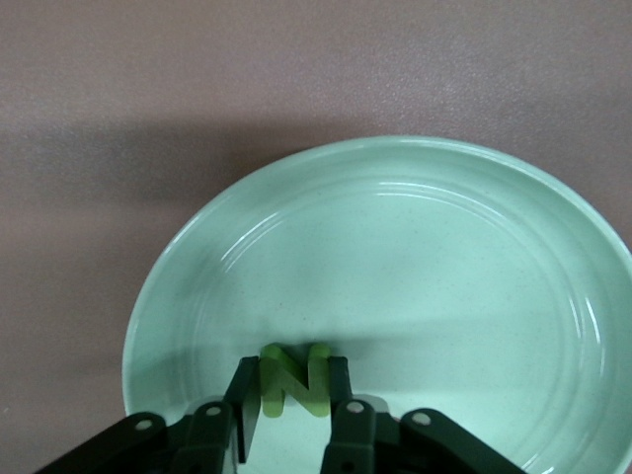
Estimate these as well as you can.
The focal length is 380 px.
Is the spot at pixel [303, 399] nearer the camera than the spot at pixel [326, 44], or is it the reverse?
the spot at pixel [326, 44]
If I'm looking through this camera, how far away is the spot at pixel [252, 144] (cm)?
14.4 cm
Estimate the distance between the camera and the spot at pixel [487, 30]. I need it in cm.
13.3 cm
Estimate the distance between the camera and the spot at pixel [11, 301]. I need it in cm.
16.3 cm
